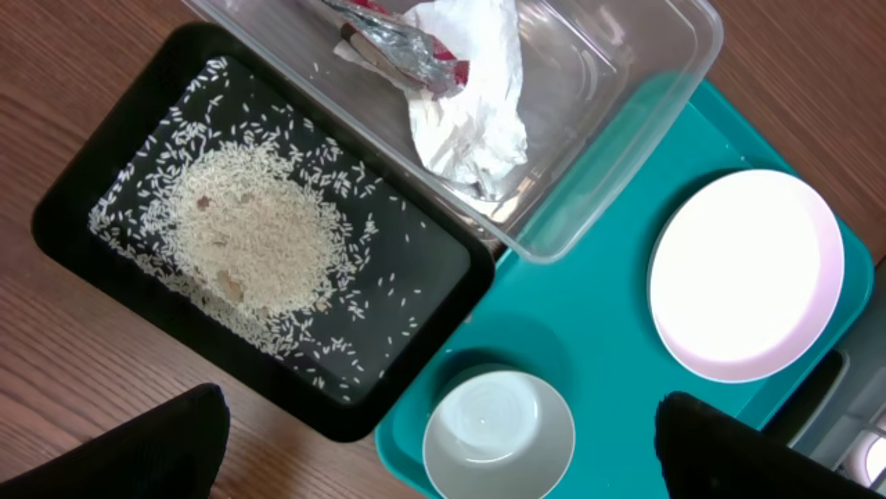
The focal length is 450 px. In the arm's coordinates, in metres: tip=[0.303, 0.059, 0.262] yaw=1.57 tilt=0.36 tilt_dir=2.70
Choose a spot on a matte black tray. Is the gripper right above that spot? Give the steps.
Matte black tray: at (417, 258)
Where the gripper would land: (389, 249)
Offset right in the image ≈ 0.022 m
Offset up in the image ≈ -0.007 m
Image right, in the arm's axes = (cos(yaw), sin(yaw)) = (cos(1.57), sin(1.57)) = (0.001, 1.000)
Image up, in the arm's axes = (-sin(yaw), cos(yaw)) = (-1.000, 0.001)
Move = offset right · image right + offset up · image up = 0.022 · (0.001, 1.000) + (-0.007) · (-1.000, 0.001) = (0.007, 0.022) m
Target = tip + move = (0.303, 0.059) + (0.007, 0.022) = (0.310, 0.081) m
Distance to move = √(0.007² + 0.022²) = 0.023 m
Lined up (within 0.02 m)? 0.023 ≥ 0.02, so no
